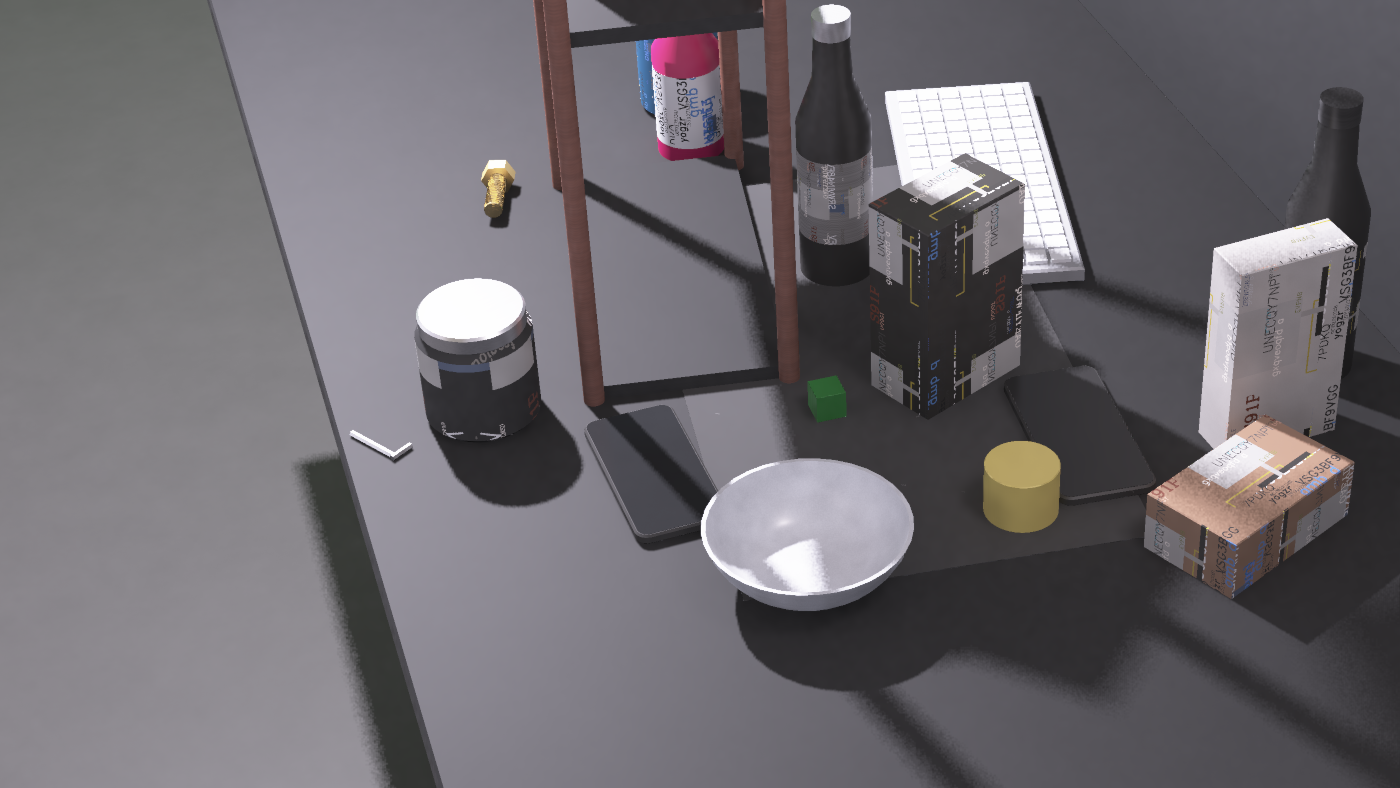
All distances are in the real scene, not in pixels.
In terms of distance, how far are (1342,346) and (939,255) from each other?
11.64 inches

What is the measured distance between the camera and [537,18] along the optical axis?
205.2 cm

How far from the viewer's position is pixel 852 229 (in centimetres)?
198.0

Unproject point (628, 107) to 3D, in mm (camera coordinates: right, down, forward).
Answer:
(-65, -260, 2258)

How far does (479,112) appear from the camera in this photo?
226.5 centimetres

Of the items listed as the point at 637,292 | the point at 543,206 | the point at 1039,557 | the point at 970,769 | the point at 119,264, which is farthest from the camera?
the point at 119,264

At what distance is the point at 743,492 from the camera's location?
175.1cm

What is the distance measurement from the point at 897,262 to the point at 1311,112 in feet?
1.975

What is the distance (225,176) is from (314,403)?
58.2 centimetres

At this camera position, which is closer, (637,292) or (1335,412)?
(1335,412)

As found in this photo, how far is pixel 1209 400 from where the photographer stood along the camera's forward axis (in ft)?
5.914

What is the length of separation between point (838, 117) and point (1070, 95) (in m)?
0.387

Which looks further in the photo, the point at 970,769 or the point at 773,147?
the point at 773,147

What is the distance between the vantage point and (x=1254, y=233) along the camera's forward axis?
2040 millimetres

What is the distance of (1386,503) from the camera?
5.768 ft

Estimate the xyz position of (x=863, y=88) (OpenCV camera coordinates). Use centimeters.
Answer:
(14.9, -27.8, 226.2)

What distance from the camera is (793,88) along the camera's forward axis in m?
2.269

